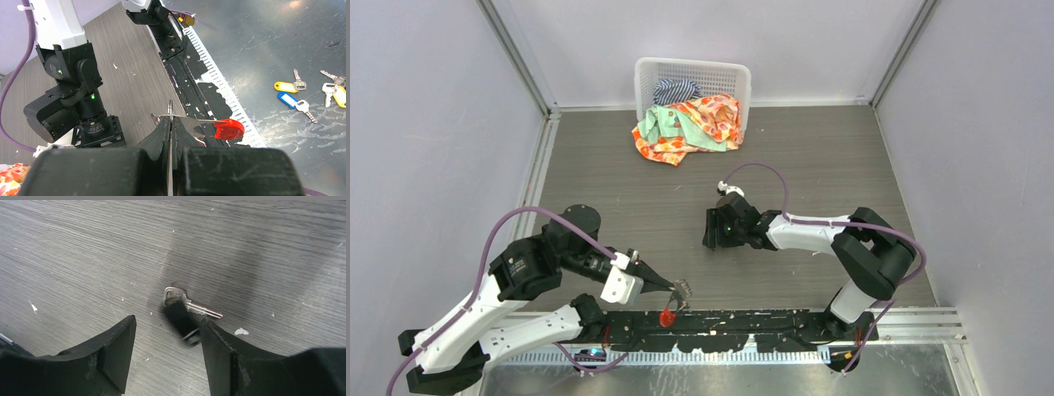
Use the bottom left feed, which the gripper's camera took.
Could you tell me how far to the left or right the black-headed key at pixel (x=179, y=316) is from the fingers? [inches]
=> right by 0.4 inches
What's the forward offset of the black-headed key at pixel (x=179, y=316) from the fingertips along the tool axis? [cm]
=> 1.0 centimetres
